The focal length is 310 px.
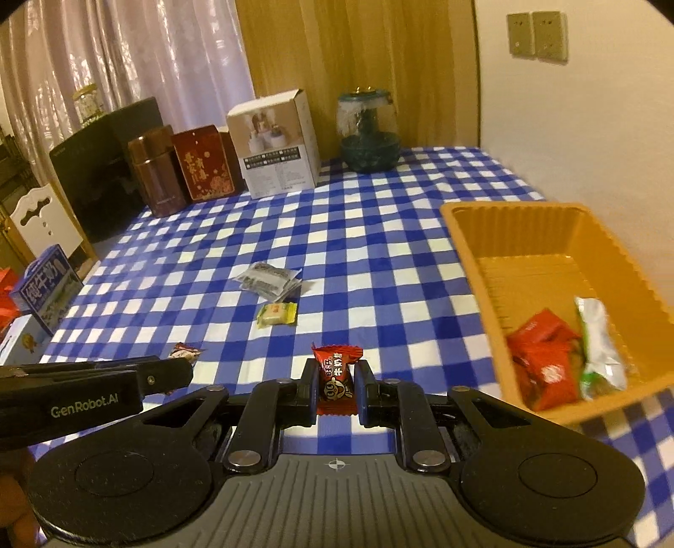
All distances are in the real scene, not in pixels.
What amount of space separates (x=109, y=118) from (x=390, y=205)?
0.811 m

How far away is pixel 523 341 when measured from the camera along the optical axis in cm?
24.0

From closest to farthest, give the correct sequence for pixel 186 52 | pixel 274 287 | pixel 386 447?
pixel 386 447, pixel 274 287, pixel 186 52

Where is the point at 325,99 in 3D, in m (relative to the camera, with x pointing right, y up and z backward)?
(-0.021, 0.420, -0.602)

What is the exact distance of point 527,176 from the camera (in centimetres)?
50.3

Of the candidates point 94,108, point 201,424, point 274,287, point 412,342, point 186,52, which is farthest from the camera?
point 186,52

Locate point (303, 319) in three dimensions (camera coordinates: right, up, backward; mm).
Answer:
(-35, -30, -340)

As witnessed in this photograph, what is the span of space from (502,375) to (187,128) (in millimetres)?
1719

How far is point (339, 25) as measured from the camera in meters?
0.487

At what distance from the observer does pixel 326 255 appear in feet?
1.385

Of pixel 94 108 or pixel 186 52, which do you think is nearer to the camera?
pixel 94 108

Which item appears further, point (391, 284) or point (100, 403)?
point (391, 284)

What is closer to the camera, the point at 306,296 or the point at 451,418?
the point at 451,418

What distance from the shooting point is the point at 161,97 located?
124.1cm

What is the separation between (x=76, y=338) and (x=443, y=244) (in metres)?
0.571

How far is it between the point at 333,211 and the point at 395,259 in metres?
0.171

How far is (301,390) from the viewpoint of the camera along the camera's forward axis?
0.096 metres

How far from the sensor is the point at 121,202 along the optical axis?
798mm

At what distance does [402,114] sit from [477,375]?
0.612 m

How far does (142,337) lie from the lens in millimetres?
354

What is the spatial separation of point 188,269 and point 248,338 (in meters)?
0.201

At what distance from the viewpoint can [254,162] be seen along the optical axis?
55.9cm

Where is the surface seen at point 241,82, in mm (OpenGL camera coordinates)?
(-452, 1001, -1223)
